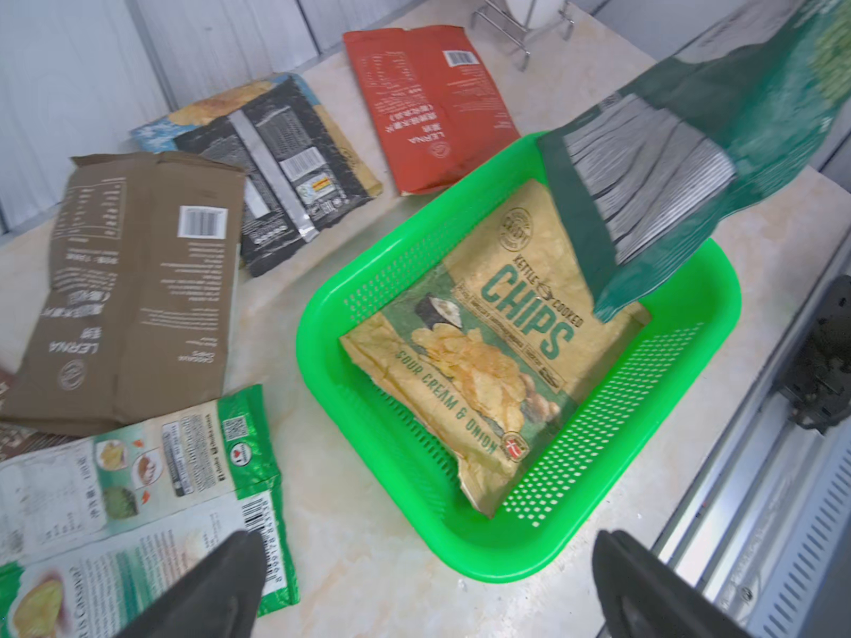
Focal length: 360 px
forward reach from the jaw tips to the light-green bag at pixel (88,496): 14.3 centimetres
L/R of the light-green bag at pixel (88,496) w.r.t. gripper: left
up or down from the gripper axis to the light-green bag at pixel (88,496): down
